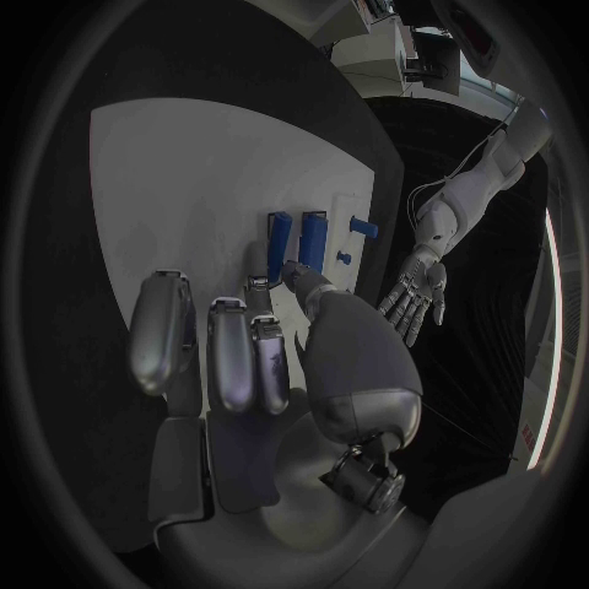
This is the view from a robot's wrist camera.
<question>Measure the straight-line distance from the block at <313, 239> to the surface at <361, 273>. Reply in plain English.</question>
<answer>Taking depth into account, the block at <313, 239> and the surface at <361, 273> are 27.8 cm apart.</answer>
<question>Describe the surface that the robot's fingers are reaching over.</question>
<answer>A flat, pale grey or white surface</answer>
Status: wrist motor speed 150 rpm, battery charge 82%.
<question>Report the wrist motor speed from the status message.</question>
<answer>The wrist motor speed is 150 rpm.</answer>
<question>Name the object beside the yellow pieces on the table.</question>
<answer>The pieces are blue, not yellow.</answer>
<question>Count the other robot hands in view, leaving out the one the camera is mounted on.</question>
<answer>One</answer>
